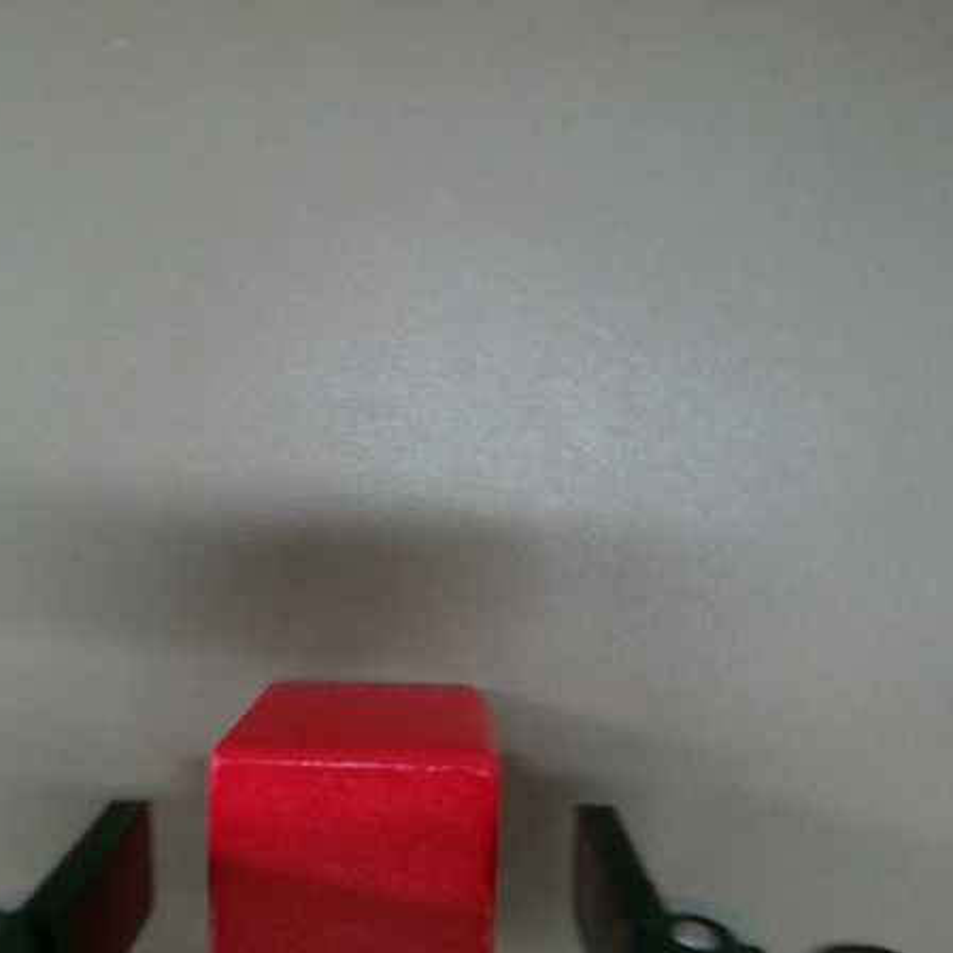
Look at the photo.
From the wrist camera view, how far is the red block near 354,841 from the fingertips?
approx. 28 millimetres

